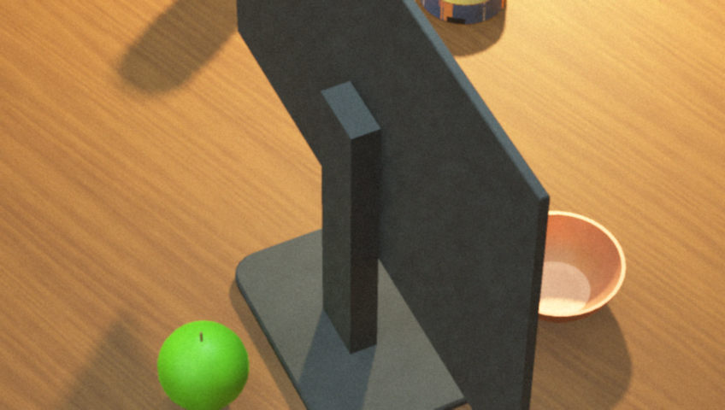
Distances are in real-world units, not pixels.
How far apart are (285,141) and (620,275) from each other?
345 millimetres

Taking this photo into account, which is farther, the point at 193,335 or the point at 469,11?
the point at 469,11

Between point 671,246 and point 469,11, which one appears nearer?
point 671,246

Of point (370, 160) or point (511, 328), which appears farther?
point (370, 160)

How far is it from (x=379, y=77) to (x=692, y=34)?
1.903 ft

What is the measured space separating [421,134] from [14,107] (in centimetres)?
59.8

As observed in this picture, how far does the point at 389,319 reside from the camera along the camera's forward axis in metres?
2.113

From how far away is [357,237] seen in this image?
6.481 ft

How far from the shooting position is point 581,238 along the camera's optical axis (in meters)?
2.156

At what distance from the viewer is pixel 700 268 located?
85.19 inches

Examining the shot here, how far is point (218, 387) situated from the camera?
79.39 inches

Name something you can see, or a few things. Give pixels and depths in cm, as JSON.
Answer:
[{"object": "monitor", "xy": [400, 208], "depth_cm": 191.6}]

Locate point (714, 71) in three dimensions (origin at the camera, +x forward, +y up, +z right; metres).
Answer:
(2.318, 0.125, 0.328)

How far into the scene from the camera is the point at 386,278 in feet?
7.026

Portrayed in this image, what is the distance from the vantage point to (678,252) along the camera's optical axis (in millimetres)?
2176

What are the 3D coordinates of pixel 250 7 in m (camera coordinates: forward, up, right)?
(2.116, 0.168, -0.095)

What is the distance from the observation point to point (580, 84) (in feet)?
7.565

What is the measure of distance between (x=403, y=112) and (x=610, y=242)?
36.7 centimetres
